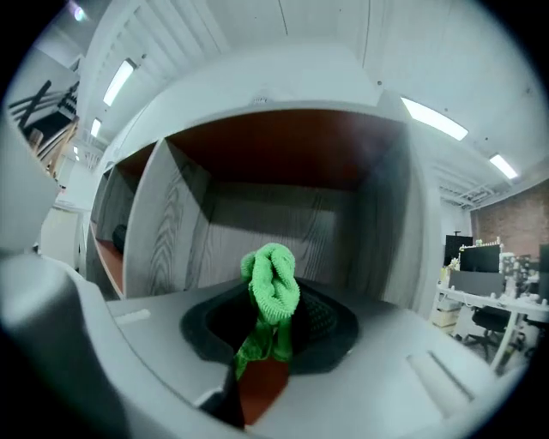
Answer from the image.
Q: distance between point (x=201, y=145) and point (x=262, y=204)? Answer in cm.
12.5 centimeters

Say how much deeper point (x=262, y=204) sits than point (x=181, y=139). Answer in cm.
8.9 centimeters

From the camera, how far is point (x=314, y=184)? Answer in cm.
19.0 centimeters

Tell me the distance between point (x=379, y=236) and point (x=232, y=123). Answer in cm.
17.4 centimeters

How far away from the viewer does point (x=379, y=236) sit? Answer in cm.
10.5 centimeters

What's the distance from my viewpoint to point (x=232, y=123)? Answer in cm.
9.9 centimeters

